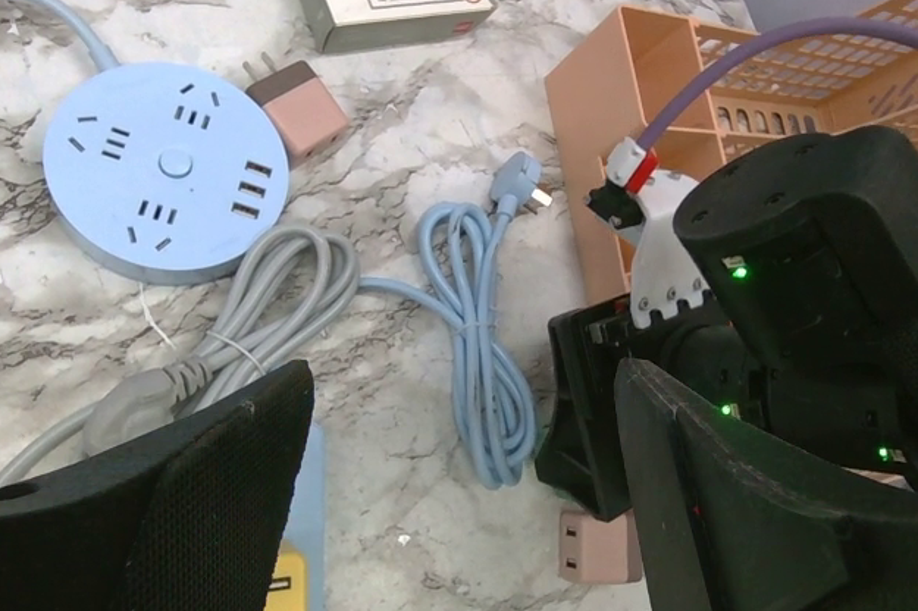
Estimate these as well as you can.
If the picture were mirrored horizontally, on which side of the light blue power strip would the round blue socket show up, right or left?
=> Right
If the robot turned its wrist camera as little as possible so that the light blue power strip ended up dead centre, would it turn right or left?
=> Left
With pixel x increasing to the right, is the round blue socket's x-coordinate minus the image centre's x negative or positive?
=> Negative
